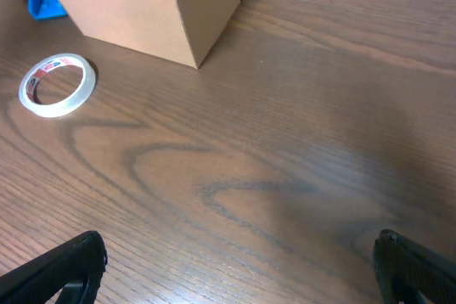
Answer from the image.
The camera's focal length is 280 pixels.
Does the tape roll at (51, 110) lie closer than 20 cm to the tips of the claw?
no
